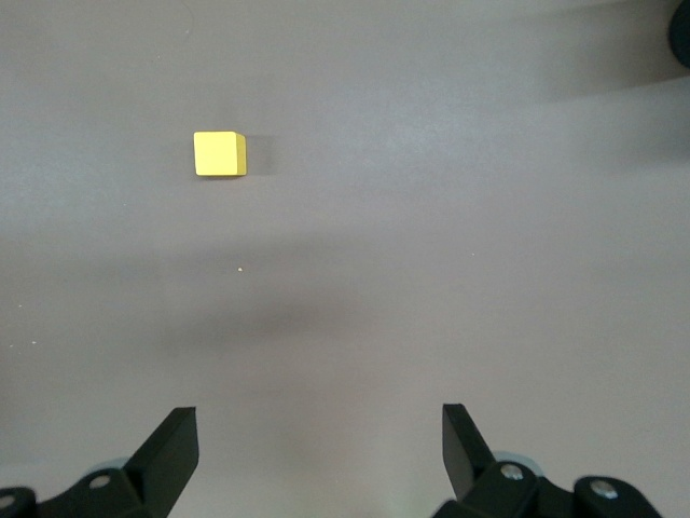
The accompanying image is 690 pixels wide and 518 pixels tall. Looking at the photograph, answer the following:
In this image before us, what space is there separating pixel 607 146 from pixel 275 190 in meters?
0.432

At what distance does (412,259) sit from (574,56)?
321mm

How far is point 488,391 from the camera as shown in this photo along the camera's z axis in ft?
1.963

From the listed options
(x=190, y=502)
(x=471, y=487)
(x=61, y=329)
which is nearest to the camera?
(x=471, y=487)

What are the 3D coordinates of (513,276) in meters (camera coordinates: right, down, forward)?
(0.226, 0.022, 0.566)

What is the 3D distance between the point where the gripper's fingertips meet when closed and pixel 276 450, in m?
0.516

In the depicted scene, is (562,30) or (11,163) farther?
(11,163)

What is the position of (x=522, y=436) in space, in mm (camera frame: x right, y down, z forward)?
(258, 260, 612)

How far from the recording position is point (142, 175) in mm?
544

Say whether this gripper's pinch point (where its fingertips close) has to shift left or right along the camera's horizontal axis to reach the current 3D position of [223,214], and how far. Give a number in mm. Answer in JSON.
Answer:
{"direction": "left", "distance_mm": 154}

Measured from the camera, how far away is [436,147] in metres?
0.534

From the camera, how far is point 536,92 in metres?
0.519

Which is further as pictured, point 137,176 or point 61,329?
point 61,329

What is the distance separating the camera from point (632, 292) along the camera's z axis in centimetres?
56.8

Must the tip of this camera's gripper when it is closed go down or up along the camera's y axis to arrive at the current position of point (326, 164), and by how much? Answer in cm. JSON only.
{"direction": "up", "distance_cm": 18.4}

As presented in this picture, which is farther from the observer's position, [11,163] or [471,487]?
[11,163]

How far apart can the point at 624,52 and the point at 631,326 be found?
35.9 centimetres

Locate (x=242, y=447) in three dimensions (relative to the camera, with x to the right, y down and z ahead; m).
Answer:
(-0.158, 0.278, 0.619)

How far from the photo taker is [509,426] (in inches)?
23.97

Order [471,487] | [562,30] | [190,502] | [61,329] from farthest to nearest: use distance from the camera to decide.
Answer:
[190,502]
[61,329]
[562,30]
[471,487]

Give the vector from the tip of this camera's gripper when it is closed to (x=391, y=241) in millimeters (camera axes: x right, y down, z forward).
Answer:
(70, -86, 394)

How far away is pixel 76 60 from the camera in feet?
1.696

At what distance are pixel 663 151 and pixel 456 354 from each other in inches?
14.80

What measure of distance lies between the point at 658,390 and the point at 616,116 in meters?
0.392

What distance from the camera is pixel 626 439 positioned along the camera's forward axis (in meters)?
0.611

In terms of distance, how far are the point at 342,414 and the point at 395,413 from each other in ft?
0.253

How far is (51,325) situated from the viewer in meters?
0.584
